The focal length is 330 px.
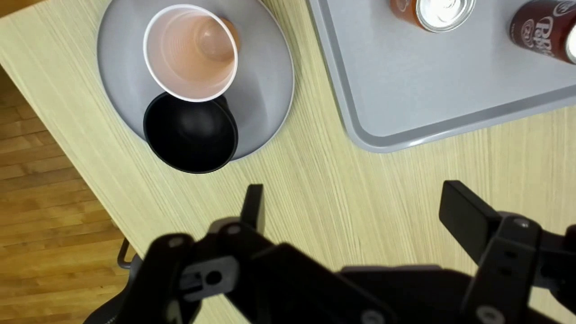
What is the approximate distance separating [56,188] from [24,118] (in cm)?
32.4

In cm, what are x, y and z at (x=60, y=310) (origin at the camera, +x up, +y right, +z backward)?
(-83.3, -128.6, -185.3)

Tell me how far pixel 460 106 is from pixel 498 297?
434 mm

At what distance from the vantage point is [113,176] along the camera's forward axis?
0.544 meters

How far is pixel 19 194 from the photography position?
4.807 ft

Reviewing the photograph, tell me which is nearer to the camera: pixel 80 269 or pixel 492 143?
pixel 492 143

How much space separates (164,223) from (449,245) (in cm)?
49.9

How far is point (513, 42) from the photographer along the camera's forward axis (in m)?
0.410

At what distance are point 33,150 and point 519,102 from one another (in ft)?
5.356

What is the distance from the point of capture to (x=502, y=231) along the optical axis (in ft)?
0.372

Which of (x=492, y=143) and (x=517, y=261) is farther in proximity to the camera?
(x=492, y=143)

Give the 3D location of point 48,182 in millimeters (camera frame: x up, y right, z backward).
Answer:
(-87, -1040, -1423)

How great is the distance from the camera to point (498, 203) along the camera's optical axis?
52.5 centimetres

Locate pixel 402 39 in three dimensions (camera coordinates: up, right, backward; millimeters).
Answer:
(155, 143, -417)

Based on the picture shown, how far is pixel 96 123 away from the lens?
1.643 feet

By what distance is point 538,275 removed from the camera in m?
0.116

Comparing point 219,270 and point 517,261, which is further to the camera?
point 219,270

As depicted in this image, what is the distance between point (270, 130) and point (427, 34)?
0.789ft

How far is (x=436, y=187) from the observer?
518 millimetres

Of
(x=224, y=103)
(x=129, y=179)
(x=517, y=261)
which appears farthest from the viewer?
(x=129, y=179)

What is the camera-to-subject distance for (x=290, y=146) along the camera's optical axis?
499mm

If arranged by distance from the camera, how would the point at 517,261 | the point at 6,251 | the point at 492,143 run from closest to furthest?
the point at 517,261, the point at 492,143, the point at 6,251

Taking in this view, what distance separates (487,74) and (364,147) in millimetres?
183
